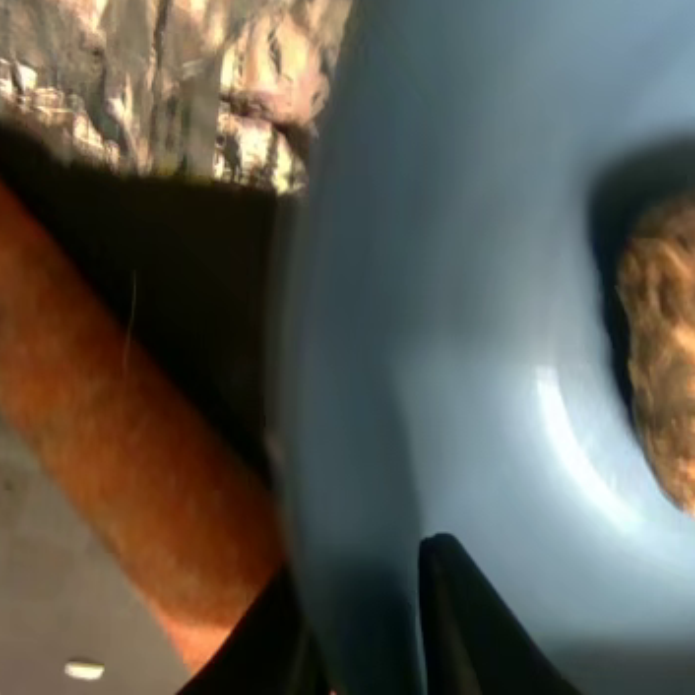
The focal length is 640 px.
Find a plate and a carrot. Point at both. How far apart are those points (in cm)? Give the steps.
Plate: pixel (532, 97), depth ~ 8.9 cm
Carrot: pixel (156, 481), depth ~ 9.1 cm
Offset across the image ~ 7.5 cm
Depth offset = 9.1 - 8.9 = 0.2 cm
Total distance = sqrt(offset across the image**2 + depth offset**2) = sqrt(7.5**2 + 0.2**2) = 7.5 cm
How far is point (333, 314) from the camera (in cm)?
9.2
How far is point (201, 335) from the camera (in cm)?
10.3
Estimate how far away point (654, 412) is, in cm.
9.3
